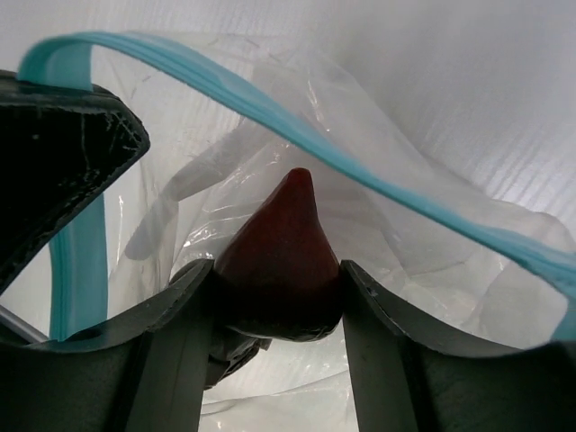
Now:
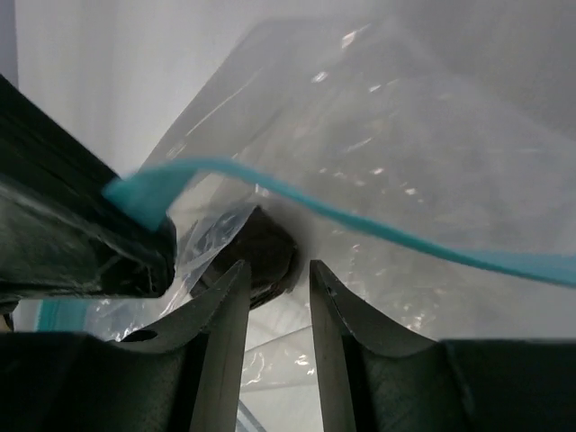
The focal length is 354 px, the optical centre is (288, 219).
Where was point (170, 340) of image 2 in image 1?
on the gripper
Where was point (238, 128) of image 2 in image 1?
hidden
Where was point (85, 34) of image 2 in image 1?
out of view
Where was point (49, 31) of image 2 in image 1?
out of view
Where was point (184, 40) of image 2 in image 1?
[168, 95]
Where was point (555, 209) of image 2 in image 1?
out of view
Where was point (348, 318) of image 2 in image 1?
on the gripper
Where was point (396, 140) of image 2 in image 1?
[460, 253]
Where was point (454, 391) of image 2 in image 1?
on the gripper
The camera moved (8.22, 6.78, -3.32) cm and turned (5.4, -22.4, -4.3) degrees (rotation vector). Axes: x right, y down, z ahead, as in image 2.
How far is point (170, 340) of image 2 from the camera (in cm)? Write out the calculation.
In image 1: it moves with the camera, so can't triangulate
Estimated depth ≈ 6.9 cm
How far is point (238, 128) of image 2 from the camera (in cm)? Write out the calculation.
In image 1: hidden, so can't triangulate
Estimated depth ≈ 20.5 cm
